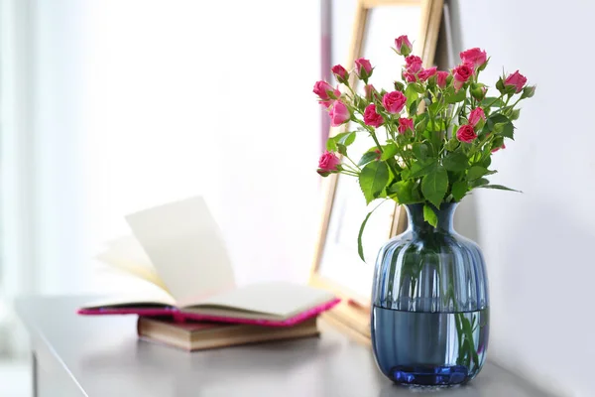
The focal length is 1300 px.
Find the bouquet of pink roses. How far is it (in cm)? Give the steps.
Position in the image: (420, 129)
Opposite edges: (327, 141), (518, 115)
Apparent size = √((518 - 327)² + (141 - 115)²) = 193 px
Real size ≈ 20.4 cm
Distance = focal length · real size / apparent size = 1300 · 20.4 / 193 = 137.4 cm
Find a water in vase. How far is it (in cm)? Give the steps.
Position in the image: (429, 345)
Opposite edges: (372, 343), (486, 347)
Apparent size = √((486 - 372)² + (347 - 343)²) = 114 px
Real size ≈ 12.4 cm
Distance = focal length · real size / apparent size = 1300 · 12.4 / 114 = 141.4 cm
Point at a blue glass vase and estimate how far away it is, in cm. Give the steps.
Position in the image: (429, 305)
Opposite edges: (421, 205), (429, 384)
Apparent size = √((429 - 421)² + (384 - 205)²) = 179 px
Real size ≈ 19.5 cm
Distance = focal length · real size / apparent size = 1300 · 19.5 / 179 = 141.6 cm
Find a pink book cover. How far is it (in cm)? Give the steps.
Position in the image: (206, 318)
Opposite edges: (77, 312), (331, 308)
Apparent size = √((331 - 77)² + (312 - 308)²) = 254 px
Real size ≈ 33.3 cm
Distance = focal length · real size / apparent size = 1300 · 33.3 / 254 = 170.4 cm
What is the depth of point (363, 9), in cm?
185.0
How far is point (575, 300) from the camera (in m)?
1.38
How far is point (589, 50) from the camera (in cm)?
134.7
